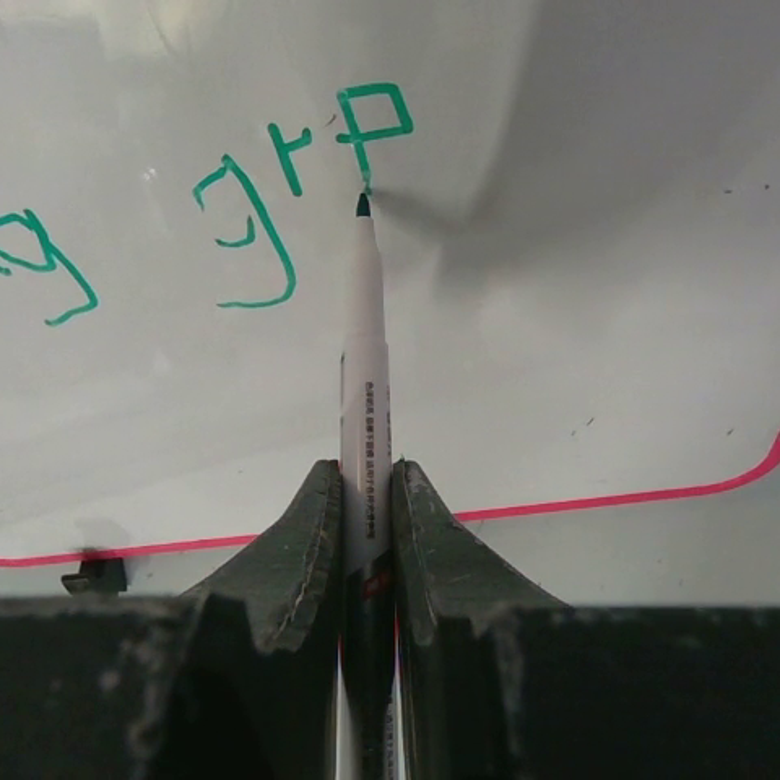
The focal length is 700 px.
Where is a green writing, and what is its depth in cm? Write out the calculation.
Location: (364, 90)
Endpoints: (353, 143), (408, 112)
Apparent span = √((408 − 353)² + (143 − 112)²) = 63 px
Physical span ≈ 1.3 cm
Depth = focal length × physical span ÷ apparent span = 700 × 1.3 ÷ 63 = 14.4 cm
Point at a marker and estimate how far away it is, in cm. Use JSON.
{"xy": [364, 385], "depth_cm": 13.8}
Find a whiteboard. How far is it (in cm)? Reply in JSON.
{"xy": [20, 190], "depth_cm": 15.5}
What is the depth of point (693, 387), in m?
0.214
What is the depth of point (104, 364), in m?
0.207
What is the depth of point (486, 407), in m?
0.222
